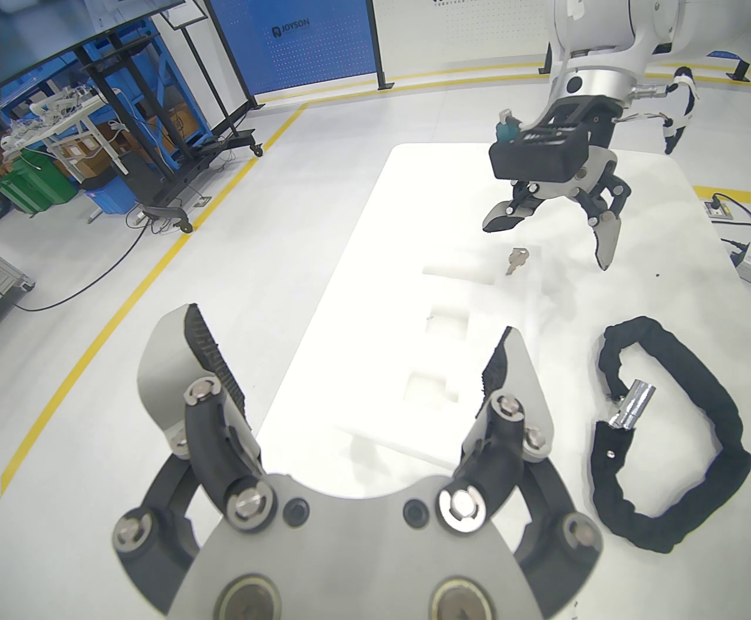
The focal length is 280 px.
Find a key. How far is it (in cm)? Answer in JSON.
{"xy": [520, 255], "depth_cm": 35.9}
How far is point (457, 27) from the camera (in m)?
2.205
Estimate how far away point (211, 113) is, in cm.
268.8
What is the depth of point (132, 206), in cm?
225.4
